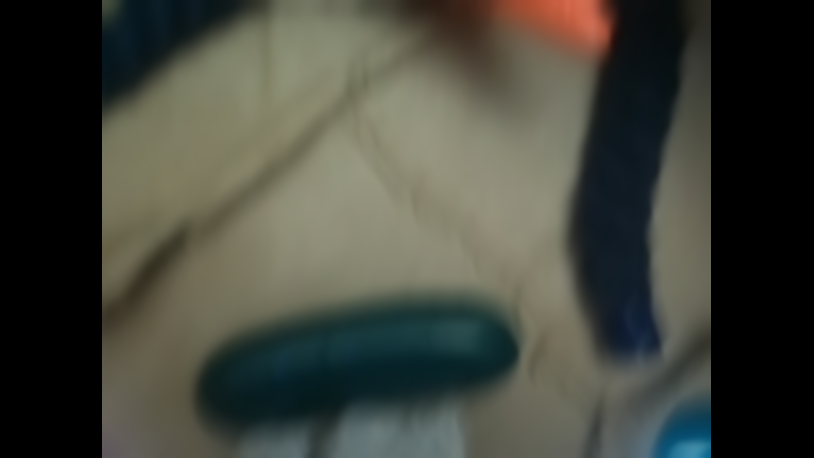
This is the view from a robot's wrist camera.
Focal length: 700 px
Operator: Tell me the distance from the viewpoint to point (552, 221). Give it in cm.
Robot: 18.1
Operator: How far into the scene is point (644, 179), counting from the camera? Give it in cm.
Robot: 16.7
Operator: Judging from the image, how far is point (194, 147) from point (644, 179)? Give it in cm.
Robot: 10.9
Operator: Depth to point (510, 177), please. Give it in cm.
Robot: 18.2
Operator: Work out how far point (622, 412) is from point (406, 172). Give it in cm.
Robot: 7.9
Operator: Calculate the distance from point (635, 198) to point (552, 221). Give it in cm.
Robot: 2.3
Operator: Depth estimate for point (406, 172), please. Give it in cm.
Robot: 18.0
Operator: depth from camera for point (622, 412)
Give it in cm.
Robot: 17.4
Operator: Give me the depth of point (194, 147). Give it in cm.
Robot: 17.4
